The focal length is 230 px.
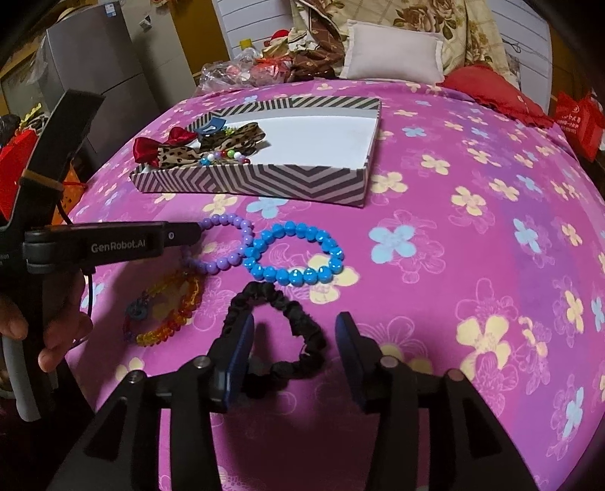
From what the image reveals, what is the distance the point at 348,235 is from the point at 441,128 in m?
0.29

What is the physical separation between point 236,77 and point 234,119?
645 mm

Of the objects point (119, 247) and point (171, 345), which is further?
point (171, 345)

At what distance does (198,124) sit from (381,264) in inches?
16.54

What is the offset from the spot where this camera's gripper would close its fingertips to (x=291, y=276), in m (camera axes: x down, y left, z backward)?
(-0.025, 0.001, -0.018)

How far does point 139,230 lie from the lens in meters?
0.10

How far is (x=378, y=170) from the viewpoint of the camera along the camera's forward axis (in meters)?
0.21

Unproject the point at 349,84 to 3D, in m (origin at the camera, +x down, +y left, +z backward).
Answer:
(-0.461, -0.151, -0.469)

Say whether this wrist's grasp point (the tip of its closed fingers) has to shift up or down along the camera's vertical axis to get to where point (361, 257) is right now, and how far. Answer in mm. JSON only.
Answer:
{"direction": "up", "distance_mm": 38}

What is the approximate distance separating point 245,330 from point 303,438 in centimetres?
6.6

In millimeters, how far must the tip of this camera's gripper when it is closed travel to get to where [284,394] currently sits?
42

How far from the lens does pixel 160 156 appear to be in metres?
0.24

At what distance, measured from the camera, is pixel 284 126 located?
32.2cm

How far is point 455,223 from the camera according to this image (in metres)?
0.15

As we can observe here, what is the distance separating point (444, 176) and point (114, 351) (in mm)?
355

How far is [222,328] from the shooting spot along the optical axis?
5.19 inches

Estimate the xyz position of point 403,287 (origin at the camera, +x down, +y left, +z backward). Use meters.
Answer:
(0.018, -0.070, -0.134)

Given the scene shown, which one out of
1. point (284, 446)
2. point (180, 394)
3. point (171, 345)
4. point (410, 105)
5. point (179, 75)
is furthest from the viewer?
point (179, 75)

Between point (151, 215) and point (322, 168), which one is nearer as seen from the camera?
point (322, 168)

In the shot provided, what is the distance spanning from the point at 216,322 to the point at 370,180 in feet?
0.60

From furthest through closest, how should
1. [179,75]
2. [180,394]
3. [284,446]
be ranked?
[179,75] → [284,446] → [180,394]

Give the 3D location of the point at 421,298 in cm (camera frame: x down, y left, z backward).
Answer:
(2.5, -8.1, -12.6)

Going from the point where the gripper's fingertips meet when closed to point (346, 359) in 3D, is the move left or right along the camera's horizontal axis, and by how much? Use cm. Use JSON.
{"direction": "right", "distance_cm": 2.3}

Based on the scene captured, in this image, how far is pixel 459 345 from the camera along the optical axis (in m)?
0.10

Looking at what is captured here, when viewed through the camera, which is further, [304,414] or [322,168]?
[322,168]

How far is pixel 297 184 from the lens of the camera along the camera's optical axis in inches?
7.30

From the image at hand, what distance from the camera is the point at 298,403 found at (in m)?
0.11
